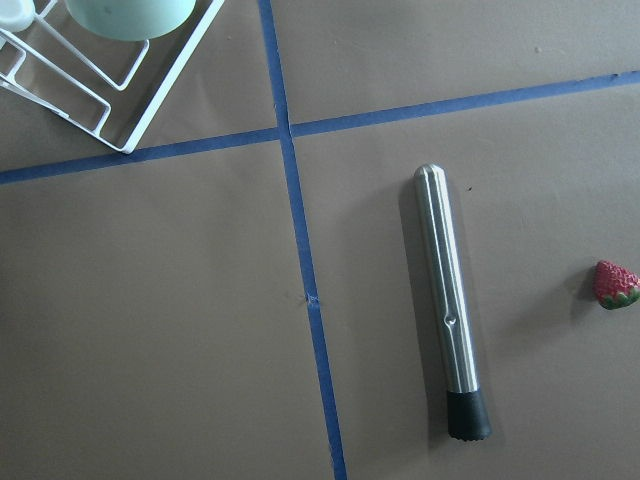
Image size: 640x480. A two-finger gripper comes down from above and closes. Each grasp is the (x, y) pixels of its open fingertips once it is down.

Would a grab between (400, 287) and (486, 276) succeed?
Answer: Yes

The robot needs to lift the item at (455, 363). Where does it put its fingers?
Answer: [[417, 302], [475, 294]]

